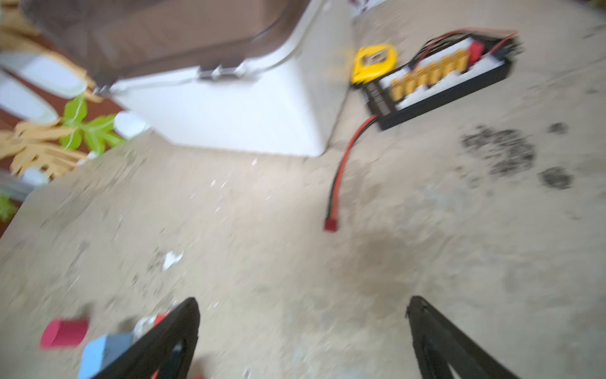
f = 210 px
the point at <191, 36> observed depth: 6.8 inches.
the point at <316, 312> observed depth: 7.5 inches.
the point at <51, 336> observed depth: 10.0 inches.
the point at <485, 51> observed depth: 9.0 inches.
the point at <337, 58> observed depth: 9.4 inches.
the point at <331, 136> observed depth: 10.8 inches.
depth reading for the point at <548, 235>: 6.2 inches.
